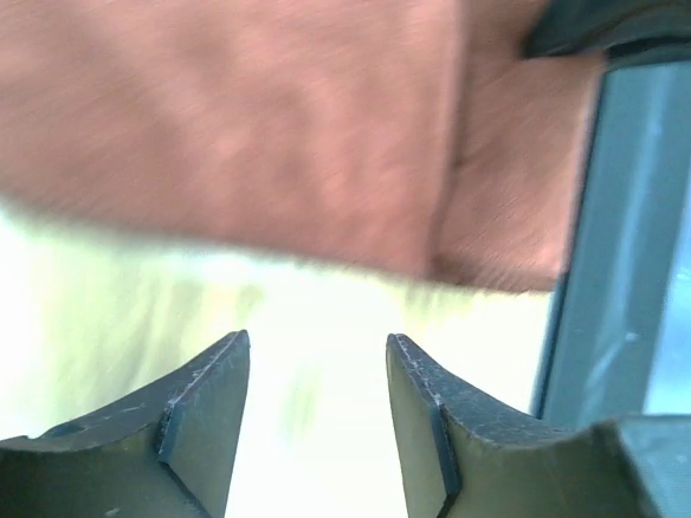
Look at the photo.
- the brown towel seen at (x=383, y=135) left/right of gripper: right
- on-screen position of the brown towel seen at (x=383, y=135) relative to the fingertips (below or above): above
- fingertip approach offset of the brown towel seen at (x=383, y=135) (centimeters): 10
